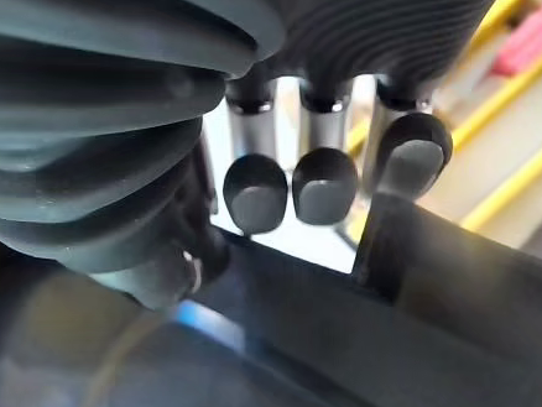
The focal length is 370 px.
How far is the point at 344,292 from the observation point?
11.1 centimetres

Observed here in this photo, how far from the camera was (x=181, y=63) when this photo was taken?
5.4cm

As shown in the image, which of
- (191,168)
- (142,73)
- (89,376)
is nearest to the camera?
(142,73)

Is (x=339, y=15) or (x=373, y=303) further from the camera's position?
(x=373, y=303)

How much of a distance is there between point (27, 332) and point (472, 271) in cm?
16.4

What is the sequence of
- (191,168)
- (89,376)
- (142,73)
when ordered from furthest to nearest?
1. (89,376)
2. (191,168)
3. (142,73)

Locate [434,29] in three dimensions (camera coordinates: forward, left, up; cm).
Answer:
(7.4, -3.2, 3.3)

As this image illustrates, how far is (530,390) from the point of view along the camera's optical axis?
0.291ft

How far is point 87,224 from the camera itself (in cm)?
6.9

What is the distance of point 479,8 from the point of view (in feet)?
0.232

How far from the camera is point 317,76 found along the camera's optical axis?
9.0cm

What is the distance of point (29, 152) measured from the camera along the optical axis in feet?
0.178

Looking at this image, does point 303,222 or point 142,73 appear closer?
point 142,73

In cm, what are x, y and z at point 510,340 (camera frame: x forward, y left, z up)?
(9.2, -6.0, -3.4)

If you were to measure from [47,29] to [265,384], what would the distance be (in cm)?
10.4

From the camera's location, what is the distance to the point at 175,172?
7.7cm

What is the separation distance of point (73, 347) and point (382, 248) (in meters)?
0.120

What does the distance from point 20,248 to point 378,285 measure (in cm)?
8.9

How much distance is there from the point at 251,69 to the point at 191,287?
0.059 metres

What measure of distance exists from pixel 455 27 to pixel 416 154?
33mm

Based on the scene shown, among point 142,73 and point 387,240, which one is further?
point 387,240

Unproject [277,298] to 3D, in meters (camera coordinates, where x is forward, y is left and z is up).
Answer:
(0.116, -0.002, -0.030)

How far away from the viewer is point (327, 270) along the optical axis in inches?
4.55
